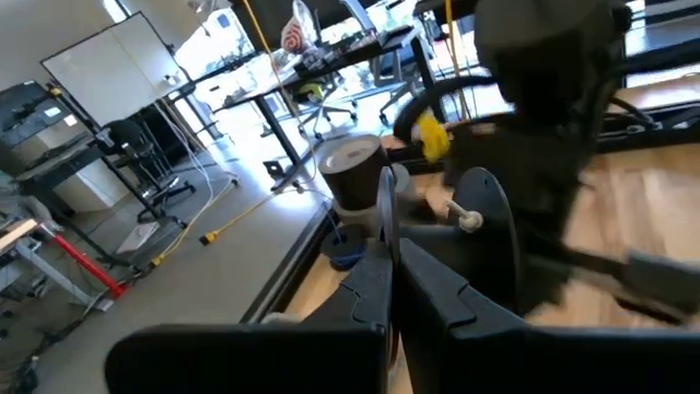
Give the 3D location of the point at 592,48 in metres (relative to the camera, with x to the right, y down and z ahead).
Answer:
(0.121, -0.077, 0.176)

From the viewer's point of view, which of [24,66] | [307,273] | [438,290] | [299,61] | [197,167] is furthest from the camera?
[197,167]

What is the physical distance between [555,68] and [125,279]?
3449mm

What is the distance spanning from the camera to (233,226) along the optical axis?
2.883m

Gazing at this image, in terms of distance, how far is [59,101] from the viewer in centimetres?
272.6

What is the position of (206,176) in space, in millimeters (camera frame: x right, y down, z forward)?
(-1778, -287, 4259)

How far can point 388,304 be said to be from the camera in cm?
6.8

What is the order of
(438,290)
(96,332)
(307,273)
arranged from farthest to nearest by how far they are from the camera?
(96,332) > (307,273) > (438,290)

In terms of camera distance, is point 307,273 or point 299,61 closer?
point 307,273

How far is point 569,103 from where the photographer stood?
7.57 inches

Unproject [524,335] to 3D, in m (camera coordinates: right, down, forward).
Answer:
(0.018, 0.014, 0.037)

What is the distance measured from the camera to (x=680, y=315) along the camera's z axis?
16.9cm

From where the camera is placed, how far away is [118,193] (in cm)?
396.6

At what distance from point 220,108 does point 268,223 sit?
94.0cm

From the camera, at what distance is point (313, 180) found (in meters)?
2.970

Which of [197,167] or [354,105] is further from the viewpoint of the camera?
[197,167]

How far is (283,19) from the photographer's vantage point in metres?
3.480

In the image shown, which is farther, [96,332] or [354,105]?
[354,105]

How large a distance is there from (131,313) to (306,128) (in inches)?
90.06

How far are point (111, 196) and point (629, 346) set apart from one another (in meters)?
4.748

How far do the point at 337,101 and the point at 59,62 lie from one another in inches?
105.97

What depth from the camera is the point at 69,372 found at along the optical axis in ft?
7.331

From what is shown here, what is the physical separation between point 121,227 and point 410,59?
10.873 ft
